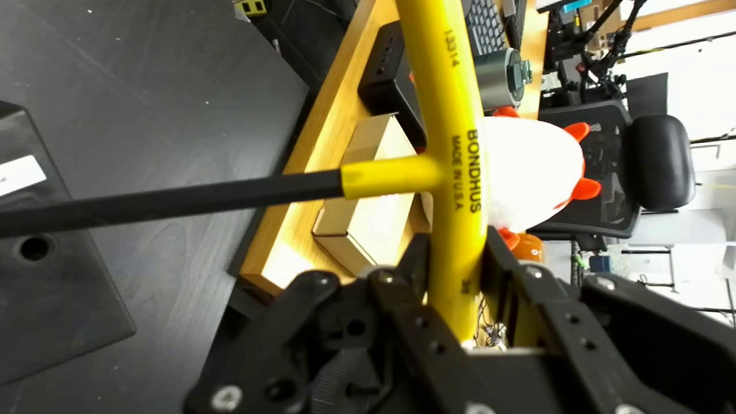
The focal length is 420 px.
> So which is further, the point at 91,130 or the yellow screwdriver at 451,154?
The point at 91,130
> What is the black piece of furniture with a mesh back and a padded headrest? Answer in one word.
Chair
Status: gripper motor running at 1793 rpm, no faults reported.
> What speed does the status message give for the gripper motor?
1793 rpm
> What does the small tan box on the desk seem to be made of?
It seems to be made of cardboard.
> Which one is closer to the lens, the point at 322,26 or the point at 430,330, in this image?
The point at 430,330
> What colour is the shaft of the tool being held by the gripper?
Black
